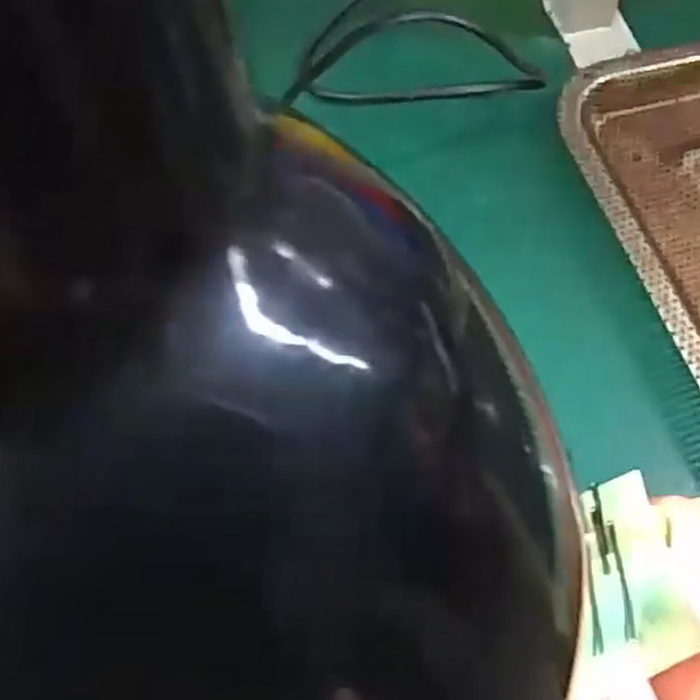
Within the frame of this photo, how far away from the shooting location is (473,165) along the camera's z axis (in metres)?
0.389

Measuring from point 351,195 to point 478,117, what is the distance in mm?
333

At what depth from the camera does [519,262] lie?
0.369 m

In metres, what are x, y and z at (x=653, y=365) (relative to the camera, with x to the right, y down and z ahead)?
(0.130, 0.007, 0.336)

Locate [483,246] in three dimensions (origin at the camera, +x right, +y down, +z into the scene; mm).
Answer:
(64, -49, 375)

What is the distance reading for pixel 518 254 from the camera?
1.214ft

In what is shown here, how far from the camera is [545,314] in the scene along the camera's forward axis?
0.364 m

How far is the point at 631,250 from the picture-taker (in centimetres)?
34.8

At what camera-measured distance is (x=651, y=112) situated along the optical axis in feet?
1.292

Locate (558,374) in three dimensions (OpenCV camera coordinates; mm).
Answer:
(95, 11, 362)

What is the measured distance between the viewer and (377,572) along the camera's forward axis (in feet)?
0.305

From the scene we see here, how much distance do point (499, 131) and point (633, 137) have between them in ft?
0.224

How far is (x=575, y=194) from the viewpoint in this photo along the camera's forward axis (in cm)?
36.9

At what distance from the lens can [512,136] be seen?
0.396 m
